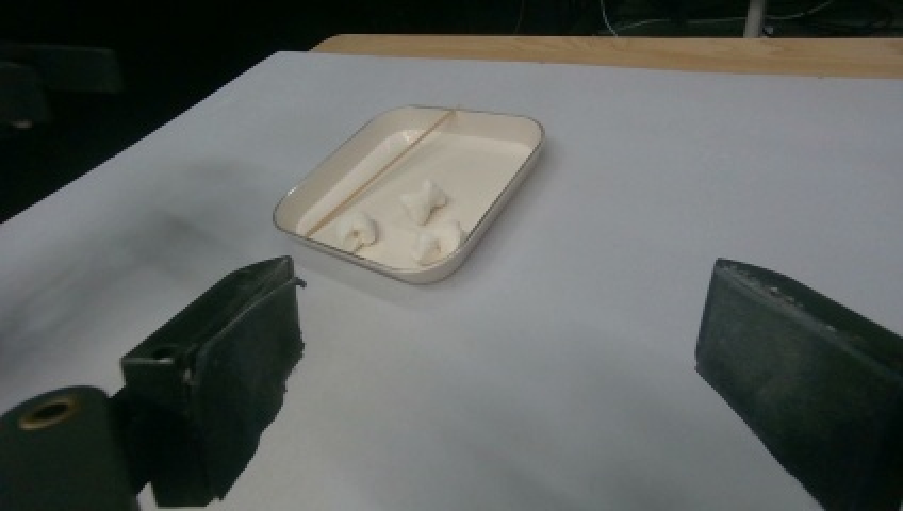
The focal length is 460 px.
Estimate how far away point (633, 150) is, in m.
0.29
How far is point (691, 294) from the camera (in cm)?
20.9
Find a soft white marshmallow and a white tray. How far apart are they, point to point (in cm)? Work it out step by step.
Soft white marshmallow: pixel (356, 226), depth ≈ 28.6 cm
White tray: pixel (475, 156), depth ≈ 32.6 cm
Gap in the image plane ≈ 9.2 cm
Depth gap = 32.6 − 28.6 = 4.0 cm
Straight-line distance = √(gap in the image plane² + depth gap²) = √(9.2² + 4.0²) = 10.0 cm
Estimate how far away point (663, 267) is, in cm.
22.3
